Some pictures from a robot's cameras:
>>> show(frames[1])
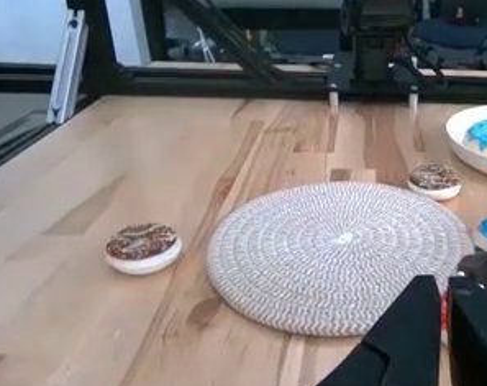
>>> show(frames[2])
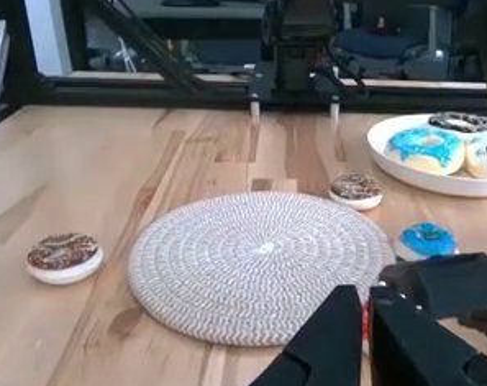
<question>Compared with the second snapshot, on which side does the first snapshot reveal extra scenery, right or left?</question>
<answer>Left</answer>
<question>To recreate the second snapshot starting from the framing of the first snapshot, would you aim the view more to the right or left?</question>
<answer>Right</answer>
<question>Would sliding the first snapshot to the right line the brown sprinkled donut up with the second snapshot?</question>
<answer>No</answer>
